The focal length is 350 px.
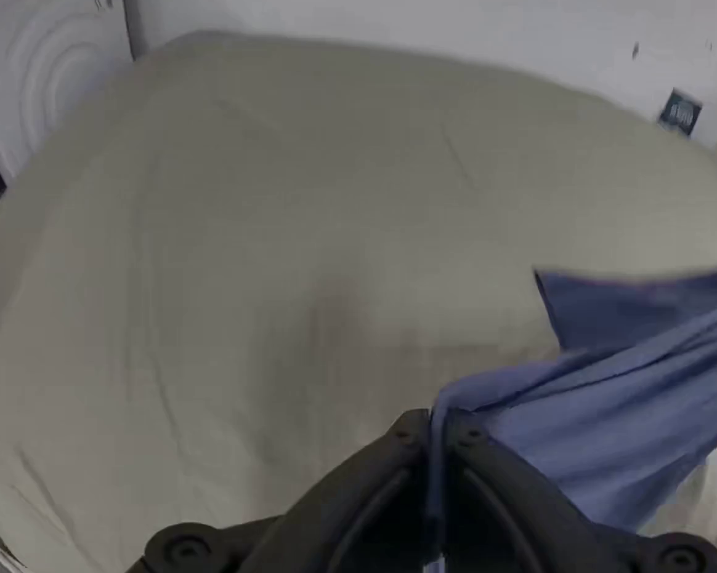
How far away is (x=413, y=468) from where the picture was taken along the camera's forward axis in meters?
0.084

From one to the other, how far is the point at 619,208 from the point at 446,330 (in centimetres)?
40.0

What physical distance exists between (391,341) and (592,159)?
0.544 meters

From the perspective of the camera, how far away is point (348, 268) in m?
0.359

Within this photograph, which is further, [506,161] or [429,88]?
[429,88]

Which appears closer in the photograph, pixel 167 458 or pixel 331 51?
pixel 167 458

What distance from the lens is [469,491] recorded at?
75 millimetres

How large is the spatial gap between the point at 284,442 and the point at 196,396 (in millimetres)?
88

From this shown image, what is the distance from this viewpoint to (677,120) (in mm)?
773

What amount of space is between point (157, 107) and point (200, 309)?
46.8cm

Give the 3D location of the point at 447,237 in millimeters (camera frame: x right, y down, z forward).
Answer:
(101, -56, 388)

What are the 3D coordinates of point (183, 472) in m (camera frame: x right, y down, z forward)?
(-0.151, 0.150, 0.245)

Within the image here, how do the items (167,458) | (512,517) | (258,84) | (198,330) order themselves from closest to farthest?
(512,517)
(167,458)
(198,330)
(258,84)

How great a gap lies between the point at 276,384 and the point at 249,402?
2.8cm

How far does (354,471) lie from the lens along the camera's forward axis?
0.266 feet

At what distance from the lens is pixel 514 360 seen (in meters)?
0.306

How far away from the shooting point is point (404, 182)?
43.7 centimetres

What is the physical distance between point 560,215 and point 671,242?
23.2 cm

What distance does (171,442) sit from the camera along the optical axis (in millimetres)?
258

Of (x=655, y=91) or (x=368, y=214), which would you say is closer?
(x=368, y=214)

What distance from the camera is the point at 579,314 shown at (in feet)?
1.096

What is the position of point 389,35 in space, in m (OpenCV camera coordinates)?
(0.051, -0.706, 0.820)

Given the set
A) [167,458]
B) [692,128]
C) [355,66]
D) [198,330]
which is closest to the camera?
[167,458]
